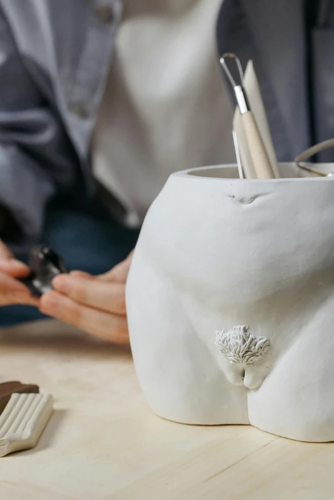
<question>Estimate depth: the wooden-handled clay tool located at (249, 124). Report lengths in inches.</question>
<answer>~20.6 inches.</answer>
<question>For this image, determine the depth of the spot at (160, 105). Report lengths in inches.</question>
<answer>~27.9 inches.</answer>
<question>Please report the distance between the lens and the spot at (273, 202). Report lengths in inches.</question>
<answer>~18.9 inches.</answer>
<question>So how far away from us is the spot at (305, 368) in this picture (inches)?</question>
<answer>~19.3 inches.</answer>
